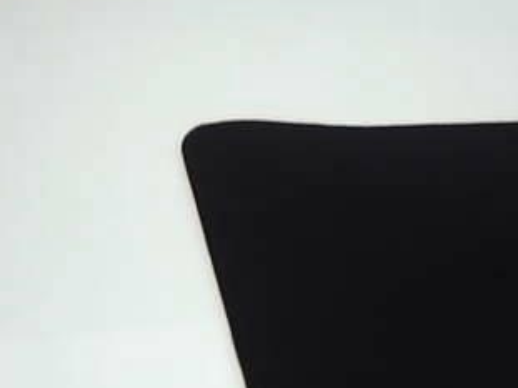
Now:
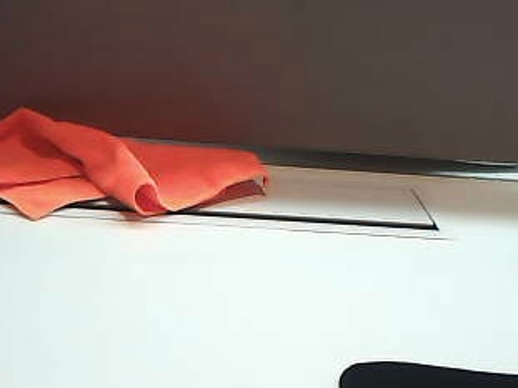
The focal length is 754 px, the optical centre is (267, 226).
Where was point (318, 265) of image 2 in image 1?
[163, 23]
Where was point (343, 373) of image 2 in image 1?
[187, 136]
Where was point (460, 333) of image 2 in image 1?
[318, 88]
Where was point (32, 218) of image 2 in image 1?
out of view
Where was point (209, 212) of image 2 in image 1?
out of view
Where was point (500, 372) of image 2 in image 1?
[358, 124]
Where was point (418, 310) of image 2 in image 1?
[274, 66]
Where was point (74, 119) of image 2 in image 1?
out of view
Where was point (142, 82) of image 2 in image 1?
out of view
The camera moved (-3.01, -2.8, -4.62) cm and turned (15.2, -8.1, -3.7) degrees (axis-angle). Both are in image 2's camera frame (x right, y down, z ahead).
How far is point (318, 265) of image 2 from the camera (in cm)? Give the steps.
Same point in image 1: (163, 23)
Lens distortion: small
Corrected for the turn = (163, 23) rotated by (-15.2, 8.1, 3.7) degrees = (279, 226)
Shift in x = 279 - 318 = -39 px
Pixels from centre = 279 - 267 = 12 px
Depth = (focal length × move right - pixels from centre × move ahead) / shift = (754 × (-3.01) - 12 × (-4.62)) / (-39) = (-2269.54 - (-55.44)) / (-39) = -2214.1 / (-39) = 56.8 cm
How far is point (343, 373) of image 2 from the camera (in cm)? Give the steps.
Same point in image 1: (187, 136)
Lens distortion: small
Corrected for the turn = (187, 136) rotated by (-15.2, 8.1, 3.7) degrees = (294, 336)
Shift in x = 294 - 343 = -49 px
Pixels from centre = 294 - 267 = 27 px
Depth = (focal length × move right - pixels from centre × move ahead) / shift = (754 × (-3.01) - 27 × (-4.62)) / (-49) = (-2269.54 - (-124.74)) / (-49) = -2144.8 / (-49) = 43.8 cm
